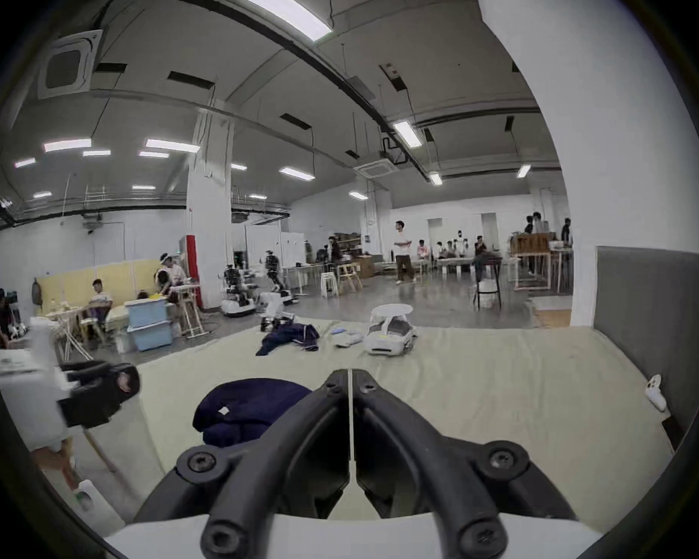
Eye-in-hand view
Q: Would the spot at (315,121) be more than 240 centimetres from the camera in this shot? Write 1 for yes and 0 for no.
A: 1
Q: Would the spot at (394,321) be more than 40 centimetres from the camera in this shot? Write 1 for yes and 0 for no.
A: 1
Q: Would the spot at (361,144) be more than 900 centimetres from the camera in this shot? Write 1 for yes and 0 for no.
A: 0
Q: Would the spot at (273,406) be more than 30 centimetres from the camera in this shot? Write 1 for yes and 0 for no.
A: 1
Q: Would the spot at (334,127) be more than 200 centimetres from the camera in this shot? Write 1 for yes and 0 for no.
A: 1
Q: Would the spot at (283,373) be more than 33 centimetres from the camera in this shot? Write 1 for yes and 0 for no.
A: 1
